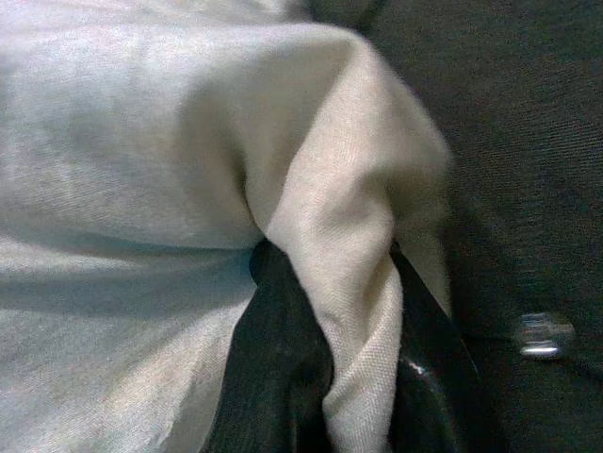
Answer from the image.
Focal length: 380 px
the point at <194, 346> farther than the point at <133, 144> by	2.6 cm.
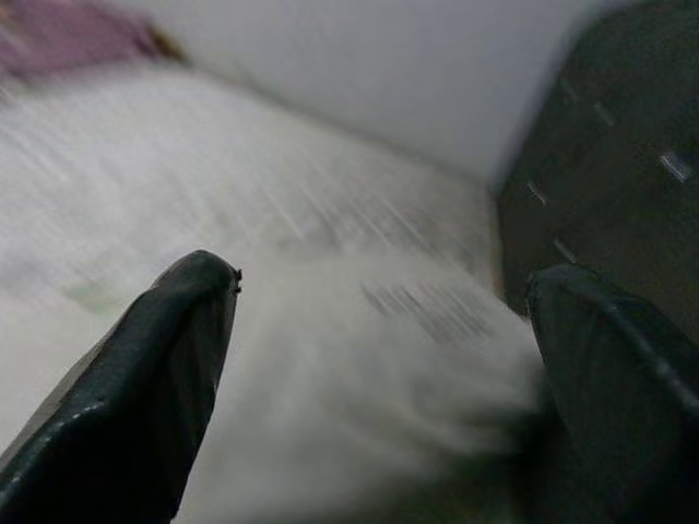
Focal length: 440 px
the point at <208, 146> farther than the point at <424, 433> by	65.4 cm.
